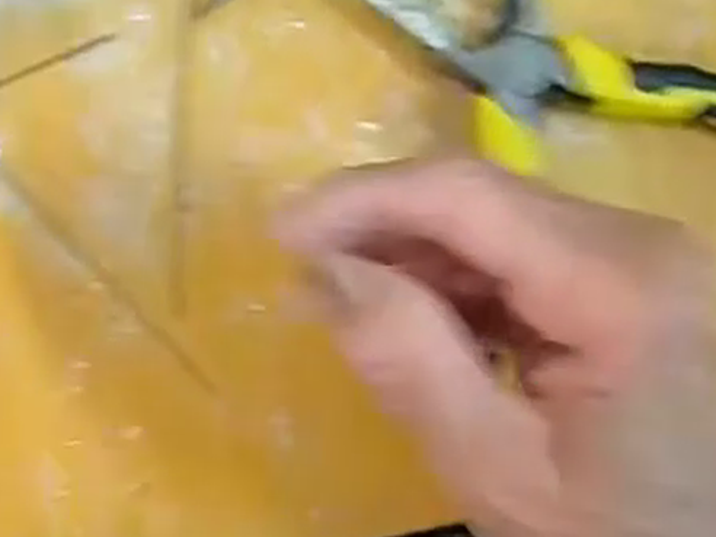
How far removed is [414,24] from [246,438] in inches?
4.83

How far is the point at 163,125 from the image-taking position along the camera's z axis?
0.997 ft

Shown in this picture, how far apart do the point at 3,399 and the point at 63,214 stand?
0.187ft

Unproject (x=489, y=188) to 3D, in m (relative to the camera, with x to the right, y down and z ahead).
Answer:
(0.024, -0.015, 0.226)

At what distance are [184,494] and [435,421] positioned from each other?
109 mm

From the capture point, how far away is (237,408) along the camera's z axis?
30.7cm

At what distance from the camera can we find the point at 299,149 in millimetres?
310

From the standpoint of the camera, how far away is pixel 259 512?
305 mm

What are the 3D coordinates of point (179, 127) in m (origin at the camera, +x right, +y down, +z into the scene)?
(-0.052, -0.040, 0.304)

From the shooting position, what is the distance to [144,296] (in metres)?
0.303

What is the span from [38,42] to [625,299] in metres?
0.178

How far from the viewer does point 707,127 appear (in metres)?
0.323

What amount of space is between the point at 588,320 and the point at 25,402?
16.3 centimetres

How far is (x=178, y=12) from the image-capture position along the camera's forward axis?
0.305 m

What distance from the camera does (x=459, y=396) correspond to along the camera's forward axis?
0.223 m

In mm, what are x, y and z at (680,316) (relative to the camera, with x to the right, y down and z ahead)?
(60, 11, 223)

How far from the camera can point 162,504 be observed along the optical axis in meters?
0.301
